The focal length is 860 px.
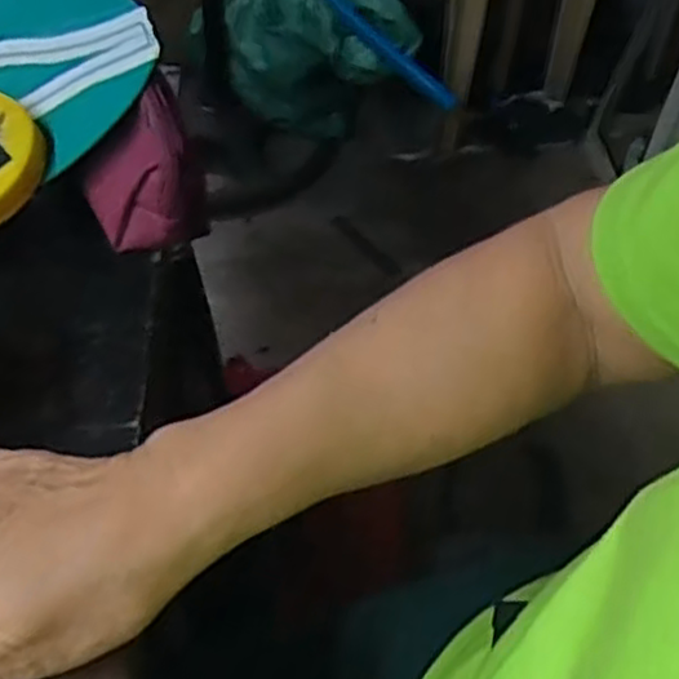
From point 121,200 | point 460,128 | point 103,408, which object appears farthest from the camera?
point 460,128

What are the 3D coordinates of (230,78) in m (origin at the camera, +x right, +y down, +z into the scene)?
(-0.219, -0.522, 1.674)

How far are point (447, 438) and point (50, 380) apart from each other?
0.207 metres

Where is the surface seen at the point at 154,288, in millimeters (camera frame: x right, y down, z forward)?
(-103, -29, 478)

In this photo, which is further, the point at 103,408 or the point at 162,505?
the point at 103,408

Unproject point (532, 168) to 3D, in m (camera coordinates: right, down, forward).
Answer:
(0.381, -0.337, 1.657)

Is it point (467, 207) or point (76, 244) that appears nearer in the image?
point (76, 244)

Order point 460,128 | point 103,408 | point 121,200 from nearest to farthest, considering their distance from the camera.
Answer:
point 103,408 < point 121,200 < point 460,128

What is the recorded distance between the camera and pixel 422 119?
1.739 metres

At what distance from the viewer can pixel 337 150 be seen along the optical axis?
1749 mm

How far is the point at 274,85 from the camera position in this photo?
162.5 centimetres

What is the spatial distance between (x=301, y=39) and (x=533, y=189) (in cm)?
53.7

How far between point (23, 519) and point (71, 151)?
0.803ft

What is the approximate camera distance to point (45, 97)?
49.0 centimetres

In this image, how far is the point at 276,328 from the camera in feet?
5.023

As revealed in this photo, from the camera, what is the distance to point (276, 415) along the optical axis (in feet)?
1.097

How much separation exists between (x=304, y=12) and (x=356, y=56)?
122 mm

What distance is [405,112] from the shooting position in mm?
1740

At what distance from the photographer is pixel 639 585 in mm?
244

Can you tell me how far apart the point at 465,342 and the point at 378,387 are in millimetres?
39

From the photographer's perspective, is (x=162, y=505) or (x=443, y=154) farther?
(x=443, y=154)

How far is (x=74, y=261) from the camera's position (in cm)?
49.1

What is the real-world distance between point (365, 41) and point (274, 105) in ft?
0.923
